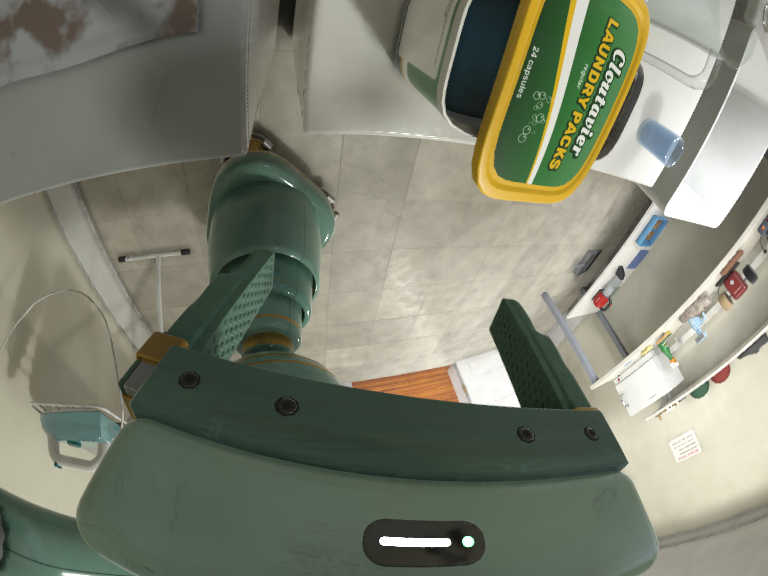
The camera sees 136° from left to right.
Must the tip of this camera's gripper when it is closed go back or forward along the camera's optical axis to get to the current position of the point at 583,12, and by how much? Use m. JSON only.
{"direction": "back", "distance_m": 0.042}

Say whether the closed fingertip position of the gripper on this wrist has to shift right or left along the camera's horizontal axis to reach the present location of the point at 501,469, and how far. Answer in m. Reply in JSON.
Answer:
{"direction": "right", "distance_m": 0.020}

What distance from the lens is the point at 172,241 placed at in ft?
3.961

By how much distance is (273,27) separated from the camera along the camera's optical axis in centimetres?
53.0

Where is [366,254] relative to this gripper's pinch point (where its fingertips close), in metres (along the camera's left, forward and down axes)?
(0.089, 1.451, -0.169)

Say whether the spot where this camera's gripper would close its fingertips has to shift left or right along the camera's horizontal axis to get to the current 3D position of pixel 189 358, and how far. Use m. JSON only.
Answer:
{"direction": "left", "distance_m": 0.044}

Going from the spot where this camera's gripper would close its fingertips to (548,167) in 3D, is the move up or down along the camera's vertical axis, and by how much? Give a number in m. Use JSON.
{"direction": "up", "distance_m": 0.088}

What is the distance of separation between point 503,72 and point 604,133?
106 mm

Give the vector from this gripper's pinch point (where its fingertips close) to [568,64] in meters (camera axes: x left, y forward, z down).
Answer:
(-0.107, -0.014, -0.135)

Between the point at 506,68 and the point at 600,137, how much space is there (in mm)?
106

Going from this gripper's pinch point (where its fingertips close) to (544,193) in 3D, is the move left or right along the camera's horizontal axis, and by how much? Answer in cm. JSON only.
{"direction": "right", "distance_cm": 11.9}

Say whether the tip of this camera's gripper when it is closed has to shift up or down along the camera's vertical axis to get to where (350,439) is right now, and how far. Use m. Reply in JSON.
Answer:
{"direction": "down", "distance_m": 0.025}

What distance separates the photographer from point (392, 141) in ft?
3.821

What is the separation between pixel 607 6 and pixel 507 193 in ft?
0.495

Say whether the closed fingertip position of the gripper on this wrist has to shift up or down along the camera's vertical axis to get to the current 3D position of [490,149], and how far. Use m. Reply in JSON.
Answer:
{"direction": "up", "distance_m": 0.087}

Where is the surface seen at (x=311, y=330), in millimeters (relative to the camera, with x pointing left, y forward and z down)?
(454, 1981, 266)

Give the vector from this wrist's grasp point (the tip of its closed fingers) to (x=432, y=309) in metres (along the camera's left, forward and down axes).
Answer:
(-0.323, 2.003, 0.142)

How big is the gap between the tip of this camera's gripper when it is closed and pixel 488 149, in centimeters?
10.8

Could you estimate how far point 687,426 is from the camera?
5.056 ft

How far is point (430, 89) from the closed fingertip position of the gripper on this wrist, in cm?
12.6
